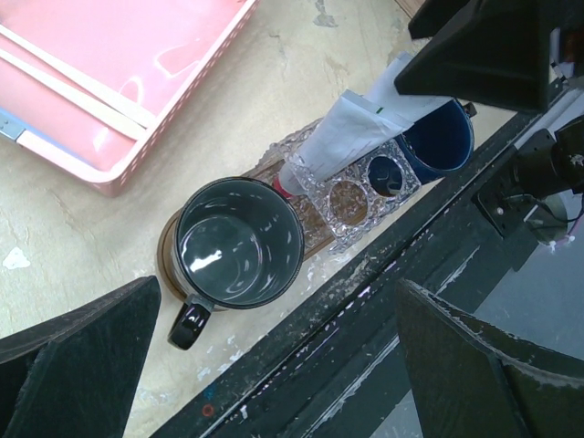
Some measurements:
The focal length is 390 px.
Q: Is the spot at pixel [299, 38] or the spot at pixel [369, 196] the nearer one?
A: the spot at pixel [369, 196]
Q: The spot at pixel [505, 257] and the spot at pixel [111, 221]: which of them is farther from the lens?
A: the spot at pixel [505, 257]
Q: Depth of the spot at pixel [351, 267] from the viewer?
A: 425 mm
Q: which one closer to camera, the spot at pixel [200, 289] or the spot at pixel [274, 95]?
A: the spot at pixel [200, 289]
